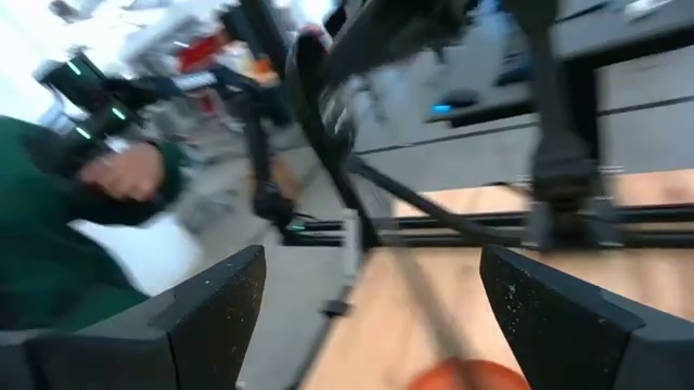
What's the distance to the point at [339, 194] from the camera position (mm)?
696 mm.
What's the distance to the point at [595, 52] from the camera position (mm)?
815 mm.
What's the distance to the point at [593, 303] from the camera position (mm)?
68 mm.
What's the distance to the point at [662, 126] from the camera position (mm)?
2031 mm.
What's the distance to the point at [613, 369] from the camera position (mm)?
61 mm.
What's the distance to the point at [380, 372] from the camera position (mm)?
521 mm.
